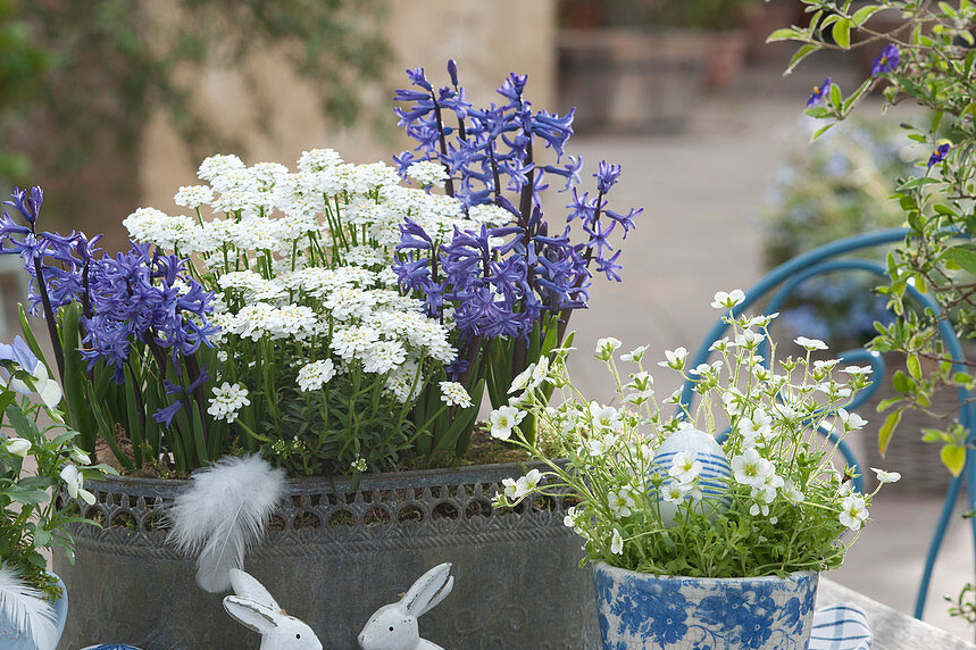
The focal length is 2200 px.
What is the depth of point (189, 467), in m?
1.250
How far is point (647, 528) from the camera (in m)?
1.170
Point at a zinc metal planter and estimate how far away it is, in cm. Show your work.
Position in the image: (341, 580)
Opposite edges: (64, 580), (589, 575)
Size in pixels = √((589 - 64)² + (580 - 575)²) = 525 px
Actual size ≈ 29.9 cm
Depth = focal length · actual size / size in pixels = 2200 · 29.9 / 525 = 125.3 cm
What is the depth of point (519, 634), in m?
1.291
